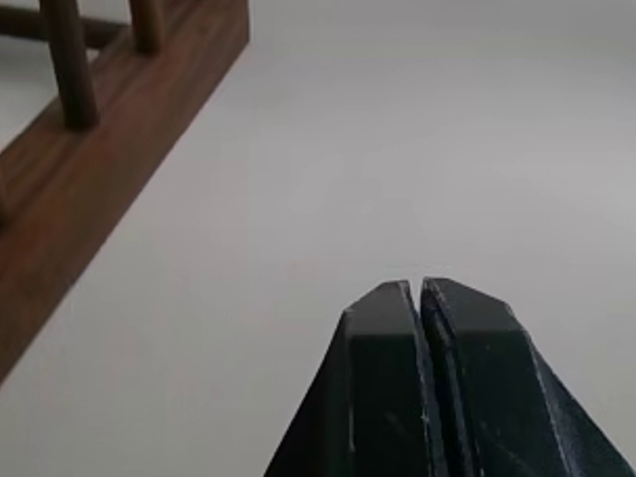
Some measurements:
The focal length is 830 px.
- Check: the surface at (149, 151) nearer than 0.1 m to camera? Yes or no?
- No
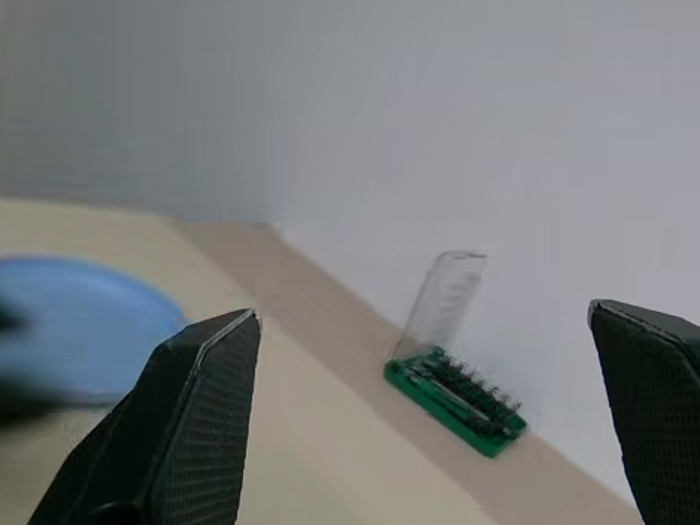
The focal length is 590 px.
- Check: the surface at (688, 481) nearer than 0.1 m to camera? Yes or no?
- Yes
